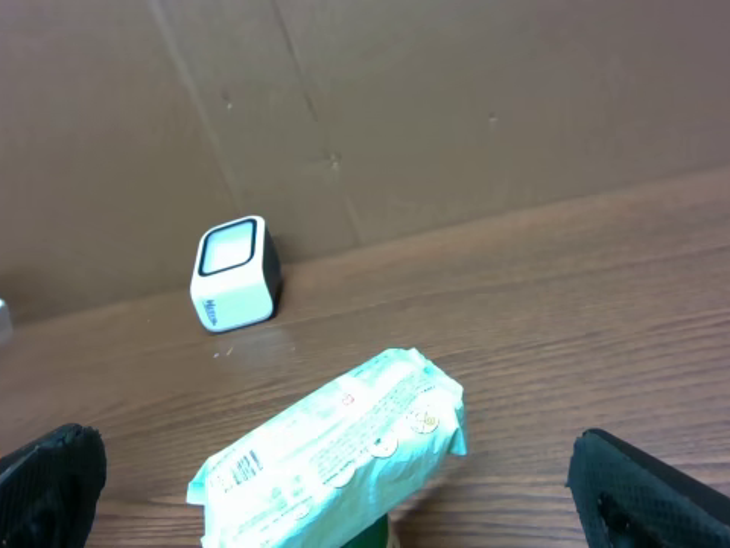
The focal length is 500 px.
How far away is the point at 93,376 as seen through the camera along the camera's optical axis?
564mm

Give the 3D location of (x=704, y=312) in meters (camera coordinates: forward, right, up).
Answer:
(0.358, 0.239, -0.027)

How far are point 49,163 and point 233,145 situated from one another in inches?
11.23

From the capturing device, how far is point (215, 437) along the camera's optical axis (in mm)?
401

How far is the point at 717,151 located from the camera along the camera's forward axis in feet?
1.76

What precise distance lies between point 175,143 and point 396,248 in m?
0.31

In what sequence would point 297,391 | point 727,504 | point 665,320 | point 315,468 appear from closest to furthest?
point 727,504 → point 315,468 → point 665,320 → point 297,391

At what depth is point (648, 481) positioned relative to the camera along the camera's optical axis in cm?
7.5

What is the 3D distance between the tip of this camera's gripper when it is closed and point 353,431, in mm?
120

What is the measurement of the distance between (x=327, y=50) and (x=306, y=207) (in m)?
0.19

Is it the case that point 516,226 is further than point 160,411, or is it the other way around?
point 516,226

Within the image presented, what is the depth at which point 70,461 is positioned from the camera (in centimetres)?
8.3

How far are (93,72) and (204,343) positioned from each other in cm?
36.7

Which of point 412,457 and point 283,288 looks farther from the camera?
point 283,288

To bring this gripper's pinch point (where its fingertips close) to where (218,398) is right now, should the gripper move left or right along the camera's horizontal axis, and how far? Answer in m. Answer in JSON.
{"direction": "left", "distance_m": 0.130}

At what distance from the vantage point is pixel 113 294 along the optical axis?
30.21 inches

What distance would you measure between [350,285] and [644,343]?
0.30m

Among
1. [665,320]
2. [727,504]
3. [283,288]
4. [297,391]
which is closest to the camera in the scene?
[727,504]

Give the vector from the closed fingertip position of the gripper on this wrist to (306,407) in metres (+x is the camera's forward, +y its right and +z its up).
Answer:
(0.136, -0.022, -0.028)

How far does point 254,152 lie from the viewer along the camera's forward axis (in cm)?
61.3

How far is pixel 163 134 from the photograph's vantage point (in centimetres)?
61.9

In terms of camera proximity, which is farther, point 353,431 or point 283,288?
point 283,288

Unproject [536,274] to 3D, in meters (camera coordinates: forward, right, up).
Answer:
(0.466, 0.158, -0.001)

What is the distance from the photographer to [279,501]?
19.0 cm

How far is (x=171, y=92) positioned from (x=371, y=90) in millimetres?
248

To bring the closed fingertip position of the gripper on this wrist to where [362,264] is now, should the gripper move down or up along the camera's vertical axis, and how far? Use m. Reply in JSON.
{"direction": "up", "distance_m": 0.046}

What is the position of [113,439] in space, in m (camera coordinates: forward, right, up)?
(0.440, -0.232, -0.152)
